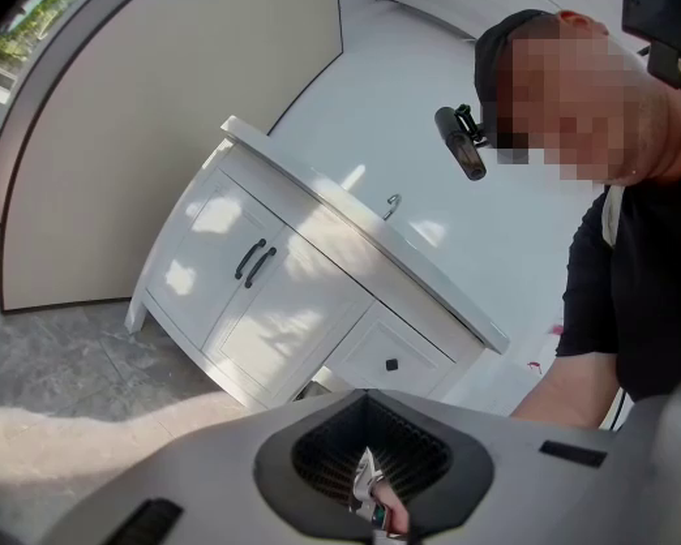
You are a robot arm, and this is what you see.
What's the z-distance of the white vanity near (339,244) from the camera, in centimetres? Around 49cm.
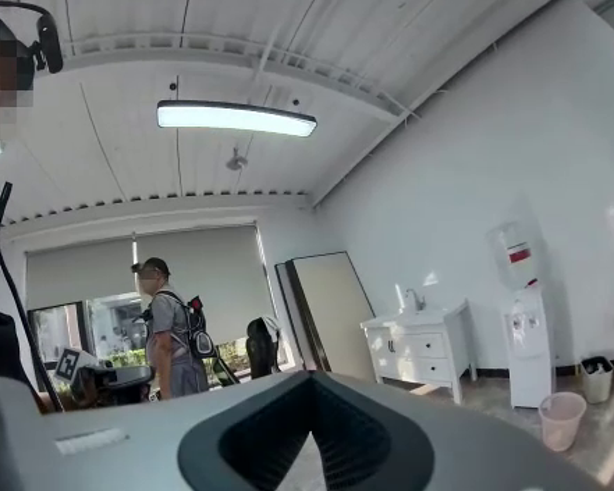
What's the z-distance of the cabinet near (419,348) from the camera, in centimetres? Around 166cm.
